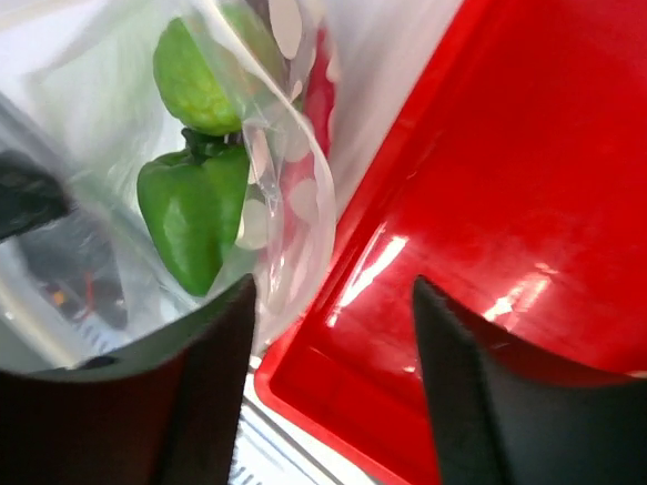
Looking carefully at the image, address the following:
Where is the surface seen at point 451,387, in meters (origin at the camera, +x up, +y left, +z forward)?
(-0.035, -0.031, 0.104)

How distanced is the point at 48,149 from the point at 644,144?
503 mm

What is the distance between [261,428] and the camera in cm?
41.0

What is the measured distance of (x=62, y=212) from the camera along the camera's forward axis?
14.3cm

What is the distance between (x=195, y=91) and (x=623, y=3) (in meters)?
0.283

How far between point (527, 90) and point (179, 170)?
0.244 m

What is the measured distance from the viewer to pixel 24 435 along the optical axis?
0.047 meters

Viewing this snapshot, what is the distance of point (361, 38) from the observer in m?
0.334

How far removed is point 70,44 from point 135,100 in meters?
0.083

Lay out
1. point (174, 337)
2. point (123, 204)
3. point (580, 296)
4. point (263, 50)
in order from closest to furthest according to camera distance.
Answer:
1. point (174, 337)
2. point (263, 50)
3. point (580, 296)
4. point (123, 204)

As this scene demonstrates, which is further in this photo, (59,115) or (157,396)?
(59,115)

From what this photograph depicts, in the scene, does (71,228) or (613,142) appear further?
(71,228)

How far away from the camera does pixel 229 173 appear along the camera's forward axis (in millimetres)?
250

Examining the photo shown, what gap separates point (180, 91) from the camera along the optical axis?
0.791ft

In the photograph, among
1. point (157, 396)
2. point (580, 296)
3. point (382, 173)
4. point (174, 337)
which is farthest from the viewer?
point (580, 296)

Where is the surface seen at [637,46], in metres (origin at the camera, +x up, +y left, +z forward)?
(0.132, -0.211, 0.284)

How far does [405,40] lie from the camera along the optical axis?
32.6cm

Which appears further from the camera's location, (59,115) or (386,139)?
(59,115)

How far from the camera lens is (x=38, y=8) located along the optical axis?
0.399 m

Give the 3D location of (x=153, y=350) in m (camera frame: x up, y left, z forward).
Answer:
(-0.022, 0.035, 0.089)

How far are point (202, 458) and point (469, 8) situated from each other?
0.860 ft

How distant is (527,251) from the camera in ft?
1.057

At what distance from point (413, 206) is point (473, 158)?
0.057m
